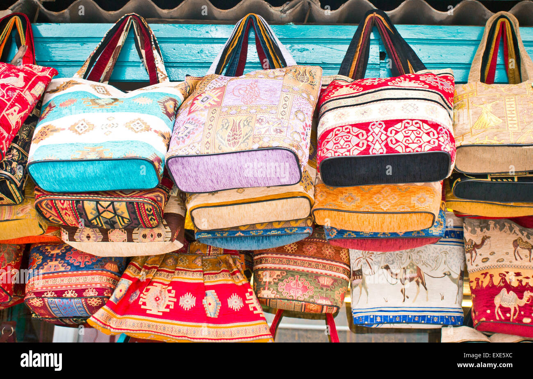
Find the distance between the striped handbag at pixel (x=106, y=122) and the camera. Tell me briefly. 4.8 ft or so.
How much further away from here is the bag handle at pixel (x=115, y=46) than the point at (x=384, y=120)? Tell me briefly. Around 1.2 ft, I think.
Along the viewing direction, how far away is the point at (x=475, y=266)? Tell me briefly. Estimated at 5.3 ft.
How far is the bag handle at pixel (x=115, y=46) away from the striped handbag at pixel (x=106, y=122)? Tell me briefly. 1.3 ft
I need to know if the point at (x=93, y=244) is closer than 8.9 ft to the camera. yes
How far does the point at (x=201, y=120) lie from the point of view of this shot? Answer in a sentence. Its depth is about 4.8 ft.
